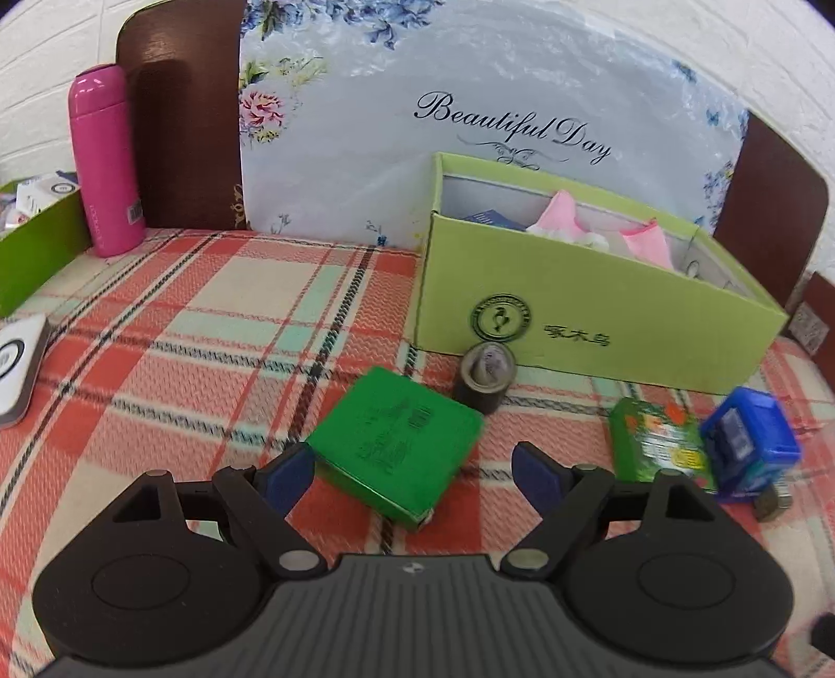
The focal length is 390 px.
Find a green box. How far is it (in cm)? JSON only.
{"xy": [397, 449], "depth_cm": 16.5}
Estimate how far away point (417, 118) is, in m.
0.28
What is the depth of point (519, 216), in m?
0.33
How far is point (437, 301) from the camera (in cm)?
21.3
